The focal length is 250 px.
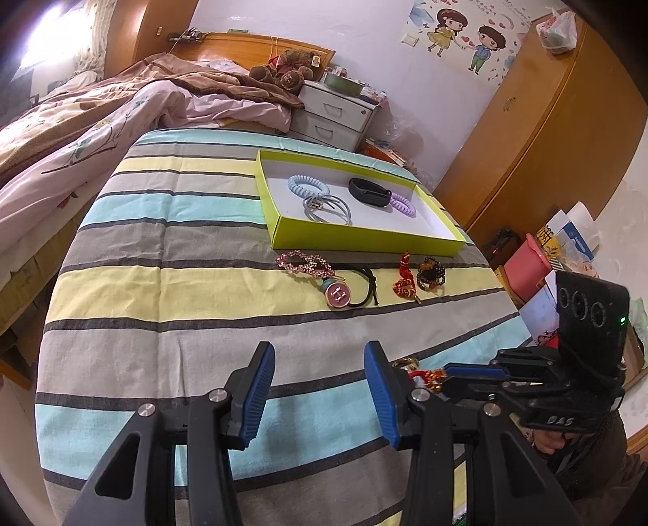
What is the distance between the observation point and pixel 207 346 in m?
0.14

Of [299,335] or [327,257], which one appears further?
[327,257]

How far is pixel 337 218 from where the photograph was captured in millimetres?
282

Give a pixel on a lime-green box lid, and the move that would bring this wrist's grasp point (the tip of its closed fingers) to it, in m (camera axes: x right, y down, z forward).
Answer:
[365,241], offset (0.044, -0.077, 0.114)

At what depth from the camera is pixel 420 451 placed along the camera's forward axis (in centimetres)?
5.2

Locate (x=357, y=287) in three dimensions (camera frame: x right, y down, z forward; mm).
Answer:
(33, 4, 225)

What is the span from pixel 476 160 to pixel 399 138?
0.60m

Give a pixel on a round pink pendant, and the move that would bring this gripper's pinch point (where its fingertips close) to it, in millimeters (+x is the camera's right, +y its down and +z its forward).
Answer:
(338,294), offset (14, -26, 65)

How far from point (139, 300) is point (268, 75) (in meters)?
1.43

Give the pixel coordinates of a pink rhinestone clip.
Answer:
[302,263]

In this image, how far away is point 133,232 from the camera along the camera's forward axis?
166 millimetres

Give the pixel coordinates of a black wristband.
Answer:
(369, 191)

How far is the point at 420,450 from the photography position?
0.174 ft

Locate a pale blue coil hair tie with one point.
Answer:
[308,185]

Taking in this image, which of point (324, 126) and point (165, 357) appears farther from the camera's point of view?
point (324, 126)

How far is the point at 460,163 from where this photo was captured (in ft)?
4.16

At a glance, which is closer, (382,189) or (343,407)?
(343,407)

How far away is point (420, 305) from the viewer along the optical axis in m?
0.24

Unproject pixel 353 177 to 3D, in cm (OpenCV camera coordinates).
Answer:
(4.9, -16.1, 35.2)

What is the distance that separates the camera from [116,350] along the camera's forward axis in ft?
0.36

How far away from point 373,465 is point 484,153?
1407 mm

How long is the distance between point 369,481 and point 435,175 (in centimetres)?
186.0

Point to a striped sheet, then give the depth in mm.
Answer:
(170, 283), 156 mm
